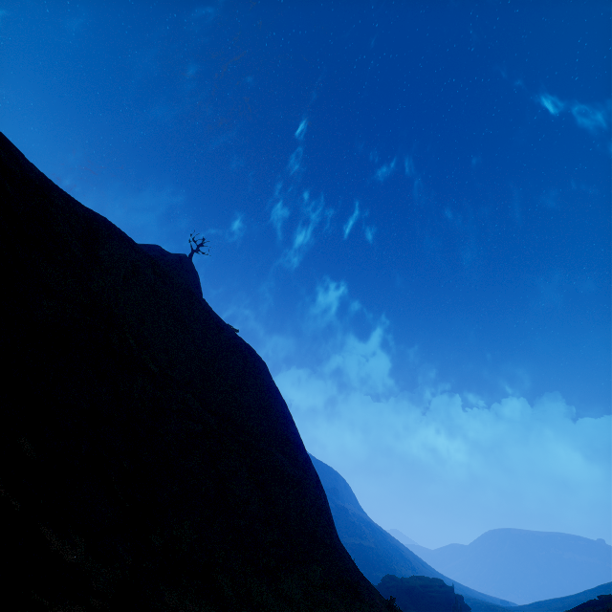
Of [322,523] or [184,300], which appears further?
[184,300]

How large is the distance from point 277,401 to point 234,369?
11.5 ft

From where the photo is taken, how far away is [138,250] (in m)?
14.2

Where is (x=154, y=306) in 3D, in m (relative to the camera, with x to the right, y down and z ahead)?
(-6.83, 0.02, 13.79)

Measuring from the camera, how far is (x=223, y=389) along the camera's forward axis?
55.3ft

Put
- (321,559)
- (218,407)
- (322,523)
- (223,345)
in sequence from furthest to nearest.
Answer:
(223,345), (218,407), (322,523), (321,559)

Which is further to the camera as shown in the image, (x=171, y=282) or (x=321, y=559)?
(x=171, y=282)

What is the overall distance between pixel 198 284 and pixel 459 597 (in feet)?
225

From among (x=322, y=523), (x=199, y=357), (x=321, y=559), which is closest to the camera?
(x=321, y=559)

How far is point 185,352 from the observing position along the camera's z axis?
50.2ft

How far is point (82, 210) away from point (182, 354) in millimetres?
7582

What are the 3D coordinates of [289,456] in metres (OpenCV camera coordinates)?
(-0.87, 7.81, 15.87)

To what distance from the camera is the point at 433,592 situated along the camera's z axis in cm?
5078

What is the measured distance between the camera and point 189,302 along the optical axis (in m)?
17.0

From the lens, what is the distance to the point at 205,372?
54.7 ft

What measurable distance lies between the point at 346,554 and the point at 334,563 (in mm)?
2919

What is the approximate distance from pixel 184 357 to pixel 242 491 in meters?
6.92

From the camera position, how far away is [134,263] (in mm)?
12648

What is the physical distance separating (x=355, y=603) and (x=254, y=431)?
8166 mm

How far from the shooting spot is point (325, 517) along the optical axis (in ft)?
47.4

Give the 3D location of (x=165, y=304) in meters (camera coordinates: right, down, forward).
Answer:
(-6.74, -0.07, 14.72)

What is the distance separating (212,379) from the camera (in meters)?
16.9

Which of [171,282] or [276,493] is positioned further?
[171,282]
